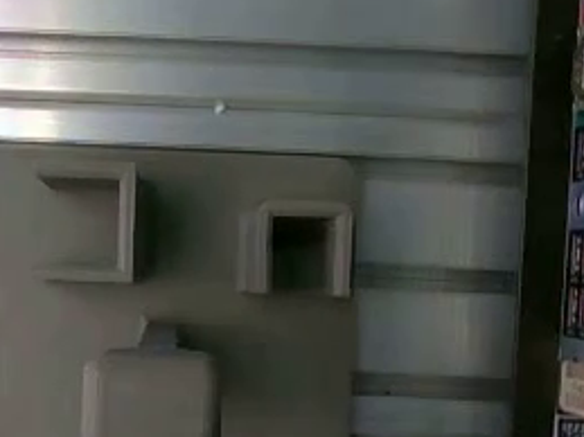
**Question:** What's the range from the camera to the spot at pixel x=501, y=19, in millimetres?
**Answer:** 345 mm

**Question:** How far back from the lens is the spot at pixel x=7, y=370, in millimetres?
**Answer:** 310 mm

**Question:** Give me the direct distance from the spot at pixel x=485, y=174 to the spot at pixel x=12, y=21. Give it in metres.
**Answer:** 0.182 m

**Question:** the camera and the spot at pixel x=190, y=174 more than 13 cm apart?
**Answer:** Yes

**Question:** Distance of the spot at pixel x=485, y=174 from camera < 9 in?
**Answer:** No

